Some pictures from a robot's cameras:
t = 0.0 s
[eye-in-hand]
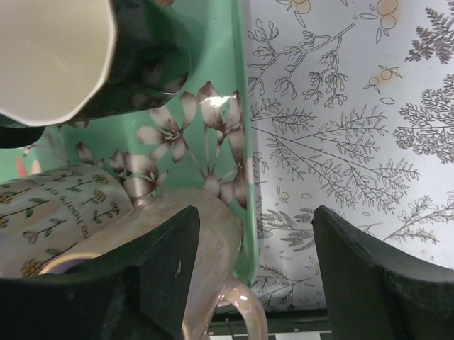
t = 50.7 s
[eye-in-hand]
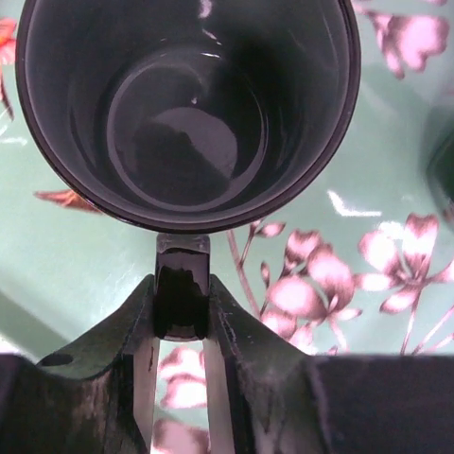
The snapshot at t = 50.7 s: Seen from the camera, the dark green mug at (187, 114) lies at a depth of 16 cm.
